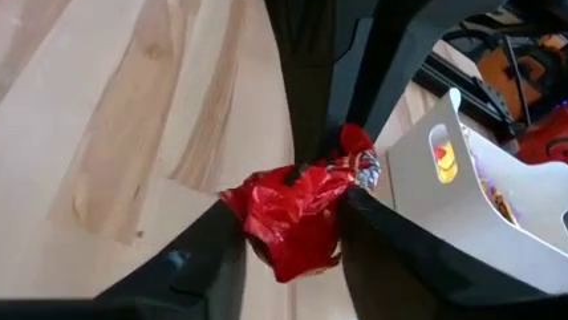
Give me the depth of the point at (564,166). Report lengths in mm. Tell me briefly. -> Looks like 445mm.
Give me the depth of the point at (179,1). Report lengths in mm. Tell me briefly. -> Looks like 356mm.
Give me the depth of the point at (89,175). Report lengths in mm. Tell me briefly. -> Looks like 226mm.
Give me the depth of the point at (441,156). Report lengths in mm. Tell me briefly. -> Looks like 364mm.
